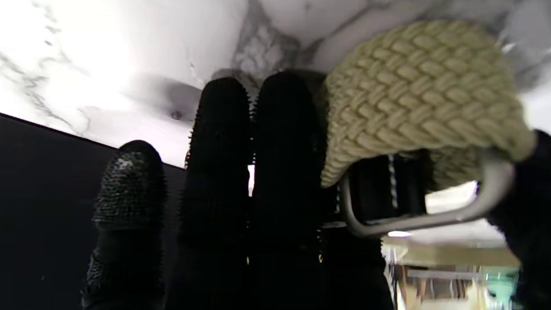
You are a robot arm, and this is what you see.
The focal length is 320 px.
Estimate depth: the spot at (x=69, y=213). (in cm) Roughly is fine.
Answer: 15 centimeters
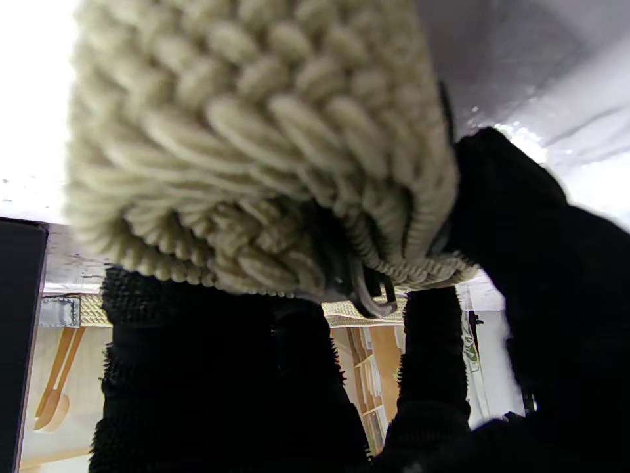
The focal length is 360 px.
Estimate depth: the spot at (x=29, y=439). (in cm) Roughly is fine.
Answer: 44 centimeters
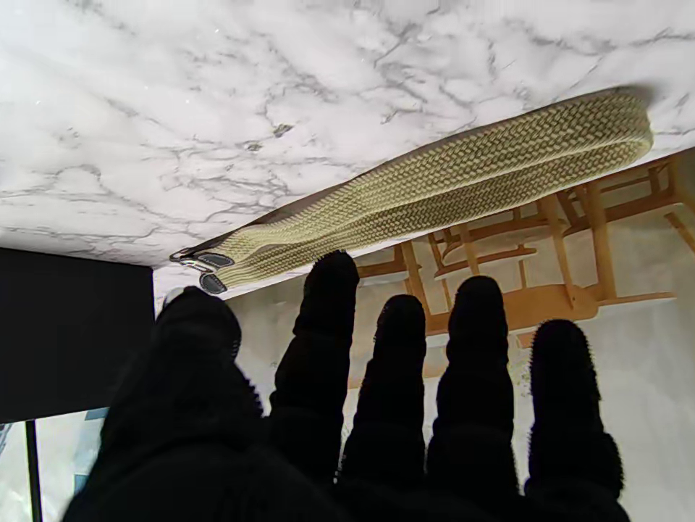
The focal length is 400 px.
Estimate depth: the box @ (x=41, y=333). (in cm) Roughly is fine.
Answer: 36 centimeters
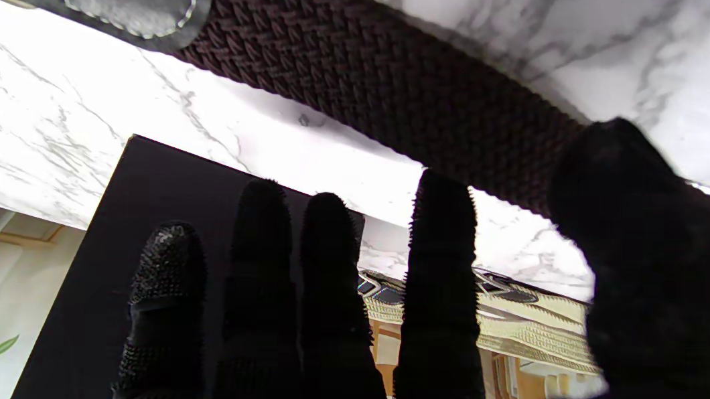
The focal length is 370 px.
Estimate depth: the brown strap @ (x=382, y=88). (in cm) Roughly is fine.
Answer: 10 centimeters
